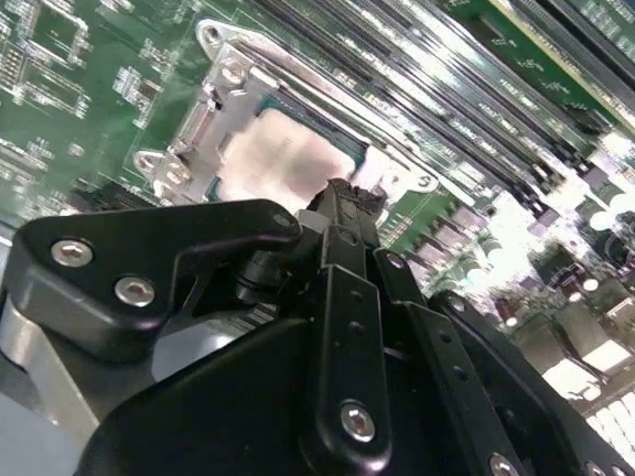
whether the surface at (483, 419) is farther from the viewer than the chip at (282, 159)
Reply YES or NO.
NO

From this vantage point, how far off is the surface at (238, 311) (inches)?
4.2 in

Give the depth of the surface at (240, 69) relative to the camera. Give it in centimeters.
14.6 cm

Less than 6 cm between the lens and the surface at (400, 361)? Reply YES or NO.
NO

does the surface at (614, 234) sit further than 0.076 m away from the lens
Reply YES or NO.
YES

